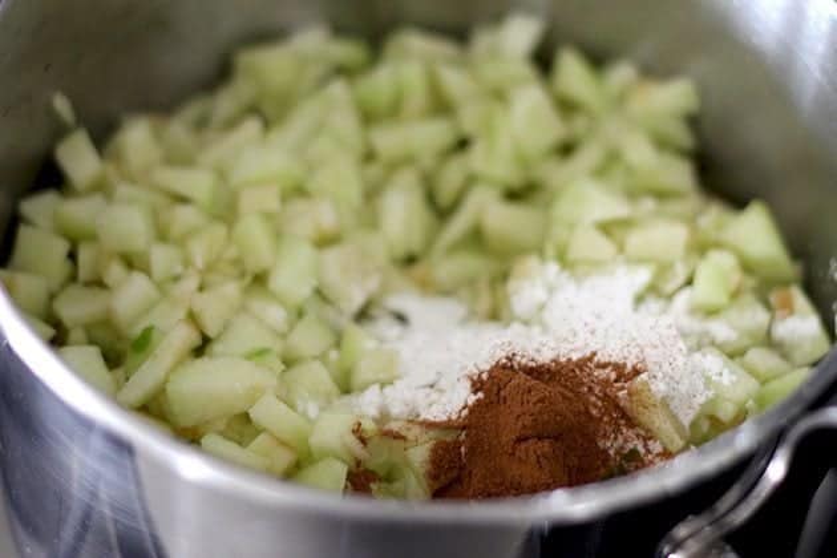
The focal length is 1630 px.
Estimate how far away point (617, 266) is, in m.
0.468
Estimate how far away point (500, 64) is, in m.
0.529
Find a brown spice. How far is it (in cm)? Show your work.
Position in the image: (540, 431)
Endpoints: (431, 463), (622, 409)
Size in pixels = √((622 − 431)² + (463 − 409)²) = 198 px
Real size ≈ 4.8 cm
Distance from the camera = focal length × real size / size in pixels = 1630 × 4.8 / 198 = 39.5 cm
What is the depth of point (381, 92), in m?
0.526
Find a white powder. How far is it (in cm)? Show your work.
Position in the image: (534, 338)
Endpoints: (351, 399), (675, 324)
Size in pixels = √((675 − 351)² + (399 − 324)²) = 333 px
Real size ≈ 9.0 cm
Distance from the camera = focal length × real size / size in pixels = 1630 × 9.0 / 333 = 44.1 cm
